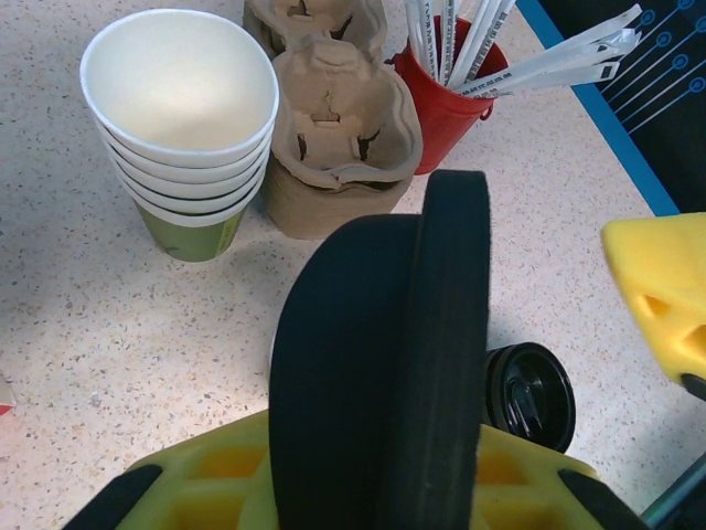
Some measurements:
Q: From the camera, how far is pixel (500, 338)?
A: 0.410 m.
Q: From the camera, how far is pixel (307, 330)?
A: 0.060 m.
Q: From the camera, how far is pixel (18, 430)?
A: 0.271 m.
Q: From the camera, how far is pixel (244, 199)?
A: 0.258 m.
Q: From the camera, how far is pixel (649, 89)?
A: 0.576 m.
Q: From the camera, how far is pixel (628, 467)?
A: 0.402 m.
